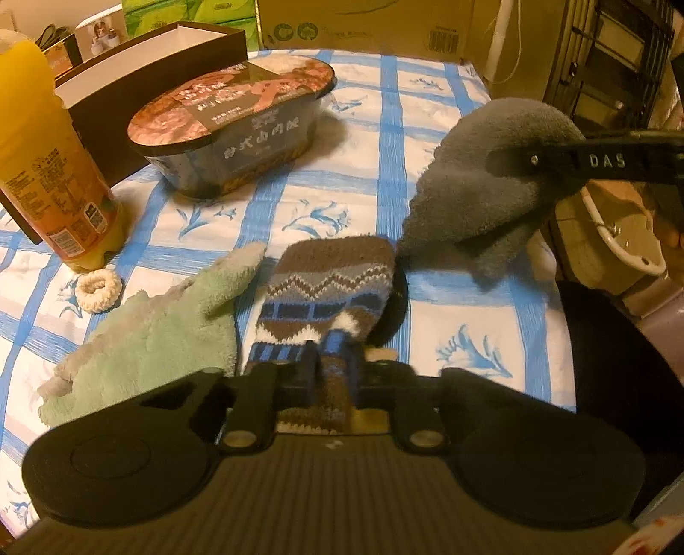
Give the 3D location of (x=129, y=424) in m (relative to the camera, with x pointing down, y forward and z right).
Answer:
(0.036, 0.056, -0.047)

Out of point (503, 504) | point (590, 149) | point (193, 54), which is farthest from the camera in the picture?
point (193, 54)

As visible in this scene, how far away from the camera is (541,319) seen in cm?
21.9

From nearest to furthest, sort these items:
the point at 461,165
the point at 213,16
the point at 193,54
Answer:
1. the point at 461,165
2. the point at 193,54
3. the point at 213,16

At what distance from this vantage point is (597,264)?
638 millimetres

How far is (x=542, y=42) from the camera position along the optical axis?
1.946ft

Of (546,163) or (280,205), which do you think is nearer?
(546,163)

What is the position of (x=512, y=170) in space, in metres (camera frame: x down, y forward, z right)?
(-0.065, 0.176, 0.116)

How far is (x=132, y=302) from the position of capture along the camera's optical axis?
210mm

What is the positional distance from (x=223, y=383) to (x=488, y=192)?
0.185 metres

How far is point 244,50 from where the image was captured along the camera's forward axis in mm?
306

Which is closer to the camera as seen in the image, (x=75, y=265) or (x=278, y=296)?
(x=278, y=296)

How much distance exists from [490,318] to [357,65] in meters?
0.455

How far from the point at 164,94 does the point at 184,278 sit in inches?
7.74

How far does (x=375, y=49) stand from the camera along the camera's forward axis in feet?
1.649

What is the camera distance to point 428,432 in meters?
0.061

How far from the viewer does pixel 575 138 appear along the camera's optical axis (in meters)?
0.136

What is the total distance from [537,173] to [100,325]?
0.327 m

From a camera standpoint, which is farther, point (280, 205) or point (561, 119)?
point (280, 205)

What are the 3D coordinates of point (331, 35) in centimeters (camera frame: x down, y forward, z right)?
(-45.1, 49.1, -0.5)

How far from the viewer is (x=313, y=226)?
0.890ft

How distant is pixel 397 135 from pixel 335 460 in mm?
365

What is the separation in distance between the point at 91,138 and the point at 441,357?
38.7 cm
